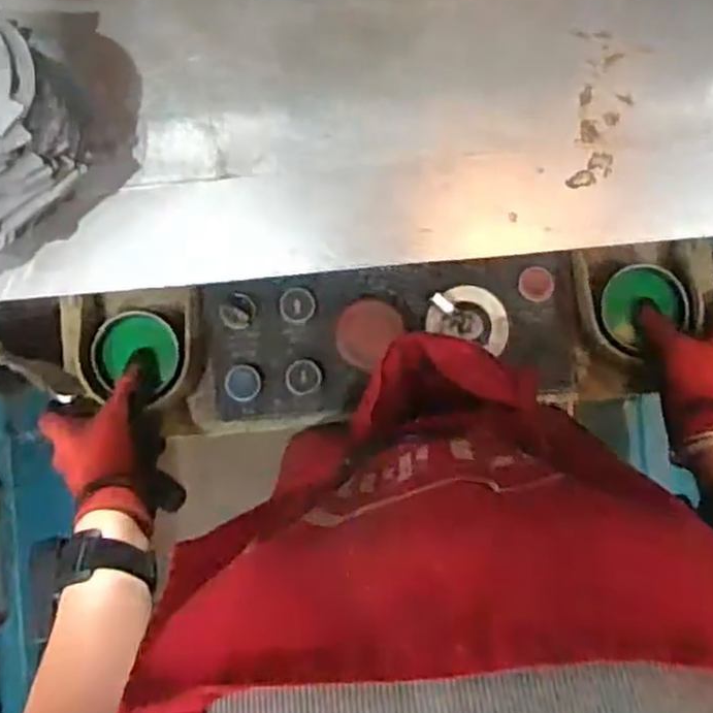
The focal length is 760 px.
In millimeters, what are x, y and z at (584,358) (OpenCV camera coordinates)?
(190, 2, 625)

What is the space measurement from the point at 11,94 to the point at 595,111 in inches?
15.03

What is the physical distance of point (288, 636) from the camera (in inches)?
10.11

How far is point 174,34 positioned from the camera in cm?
55.0

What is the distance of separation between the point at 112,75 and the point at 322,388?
286mm

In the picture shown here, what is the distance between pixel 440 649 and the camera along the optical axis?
0.240 metres

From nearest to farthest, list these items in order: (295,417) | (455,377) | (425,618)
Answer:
(425,618)
(455,377)
(295,417)

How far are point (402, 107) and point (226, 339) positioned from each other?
24.5 cm

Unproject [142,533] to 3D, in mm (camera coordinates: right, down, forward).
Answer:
(-146, 122, 540)

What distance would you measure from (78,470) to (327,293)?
23.7 cm

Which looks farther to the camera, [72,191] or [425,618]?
[72,191]

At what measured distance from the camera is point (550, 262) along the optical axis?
2.050 ft

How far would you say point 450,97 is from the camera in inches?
21.34

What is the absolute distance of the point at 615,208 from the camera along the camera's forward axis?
21.50 inches

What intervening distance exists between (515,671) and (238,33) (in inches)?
18.60

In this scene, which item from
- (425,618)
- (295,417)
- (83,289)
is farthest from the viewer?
(295,417)

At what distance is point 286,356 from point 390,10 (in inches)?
11.21

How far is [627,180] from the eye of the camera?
54.3 centimetres

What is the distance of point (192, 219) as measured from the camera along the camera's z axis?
573 millimetres

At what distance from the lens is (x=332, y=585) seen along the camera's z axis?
0.267 meters

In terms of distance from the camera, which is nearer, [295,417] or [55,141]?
[55,141]

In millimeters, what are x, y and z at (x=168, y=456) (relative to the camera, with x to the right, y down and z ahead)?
(-323, 173, 1351)
